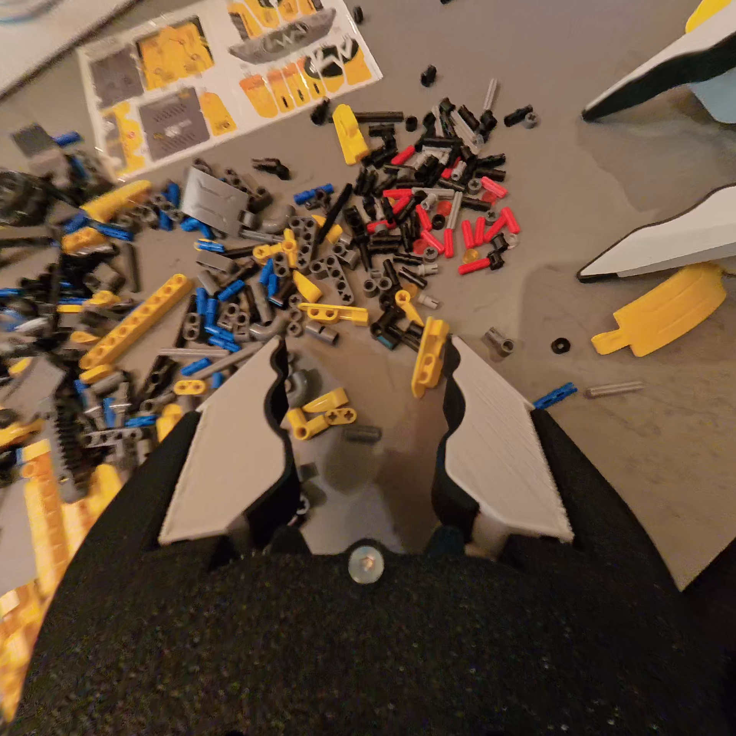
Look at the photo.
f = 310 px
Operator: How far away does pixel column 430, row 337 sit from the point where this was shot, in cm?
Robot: 15.3 cm
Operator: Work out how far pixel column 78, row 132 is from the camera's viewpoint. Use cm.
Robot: 21.1 cm
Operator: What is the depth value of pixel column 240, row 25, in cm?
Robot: 22.0 cm
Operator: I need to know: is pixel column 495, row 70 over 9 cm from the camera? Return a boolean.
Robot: true
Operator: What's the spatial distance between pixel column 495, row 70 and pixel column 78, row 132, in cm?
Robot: 28.0 cm
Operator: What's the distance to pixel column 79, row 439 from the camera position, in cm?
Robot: 15.5 cm
